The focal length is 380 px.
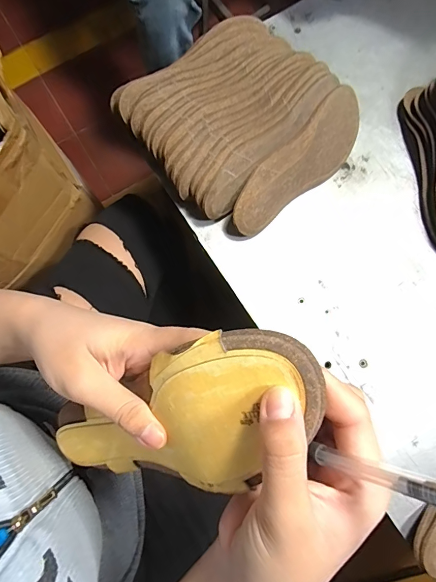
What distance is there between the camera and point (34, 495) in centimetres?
23.9

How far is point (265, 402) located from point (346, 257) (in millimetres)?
364

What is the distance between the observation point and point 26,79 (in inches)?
40.92

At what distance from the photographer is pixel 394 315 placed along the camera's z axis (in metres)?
0.483

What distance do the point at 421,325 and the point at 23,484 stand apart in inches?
17.99

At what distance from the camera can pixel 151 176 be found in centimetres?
98.6

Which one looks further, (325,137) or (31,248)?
(31,248)

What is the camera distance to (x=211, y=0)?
2.997 feet

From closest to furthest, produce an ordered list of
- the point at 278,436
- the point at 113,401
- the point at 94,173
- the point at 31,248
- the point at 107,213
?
the point at 278,436
the point at 113,401
the point at 31,248
the point at 107,213
the point at 94,173

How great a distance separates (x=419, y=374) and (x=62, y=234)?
59.1 centimetres

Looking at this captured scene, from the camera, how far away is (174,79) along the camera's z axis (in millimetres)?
488

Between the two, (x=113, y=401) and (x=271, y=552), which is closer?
(x=271, y=552)

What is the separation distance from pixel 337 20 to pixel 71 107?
819 mm

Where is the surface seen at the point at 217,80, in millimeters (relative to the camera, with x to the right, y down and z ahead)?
(0, -263, 477)

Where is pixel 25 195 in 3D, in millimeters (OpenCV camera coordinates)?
(-269, -133, 532)

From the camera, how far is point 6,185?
1.587ft

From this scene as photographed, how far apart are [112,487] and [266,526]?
0.278 metres

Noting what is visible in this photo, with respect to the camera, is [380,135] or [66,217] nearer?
[380,135]

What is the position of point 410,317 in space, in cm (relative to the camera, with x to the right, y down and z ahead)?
(24.4, 3.4, 48.4)

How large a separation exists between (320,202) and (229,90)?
181mm

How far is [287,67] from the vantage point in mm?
459

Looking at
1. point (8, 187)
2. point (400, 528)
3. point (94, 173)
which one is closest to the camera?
point (400, 528)

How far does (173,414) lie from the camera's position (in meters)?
0.212
